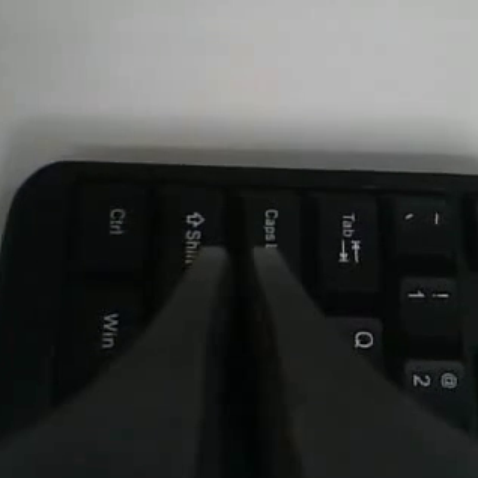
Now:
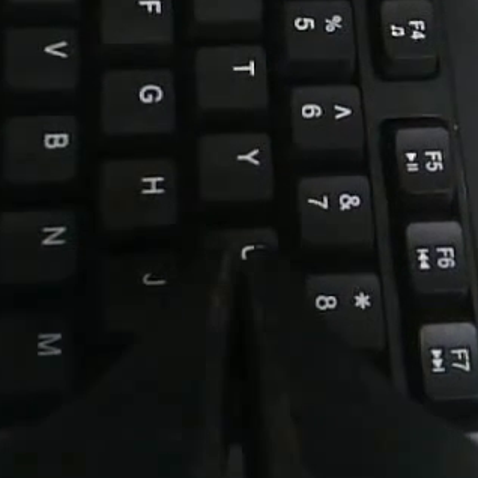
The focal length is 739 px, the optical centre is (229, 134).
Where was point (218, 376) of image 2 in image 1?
on the gripper
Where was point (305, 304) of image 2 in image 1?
on the gripper
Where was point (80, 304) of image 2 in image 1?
out of view
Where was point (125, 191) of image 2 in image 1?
out of view
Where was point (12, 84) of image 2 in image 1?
out of view
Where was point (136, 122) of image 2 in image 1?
out of view
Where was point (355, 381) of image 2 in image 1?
on the gripper
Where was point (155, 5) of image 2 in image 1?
out of view
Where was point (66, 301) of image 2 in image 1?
out of view
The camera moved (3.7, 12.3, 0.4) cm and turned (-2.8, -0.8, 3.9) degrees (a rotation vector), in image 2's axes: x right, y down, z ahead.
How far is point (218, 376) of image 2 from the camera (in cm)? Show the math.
Same point in image 1: it moves with the camera, so can't triangulate
Estimated depth ≈ 8.2 cm
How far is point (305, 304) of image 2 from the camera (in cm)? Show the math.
Same point in image 1: it moves with the camera, so can't triangulate
Estimated depth ≈ 9.6 cm
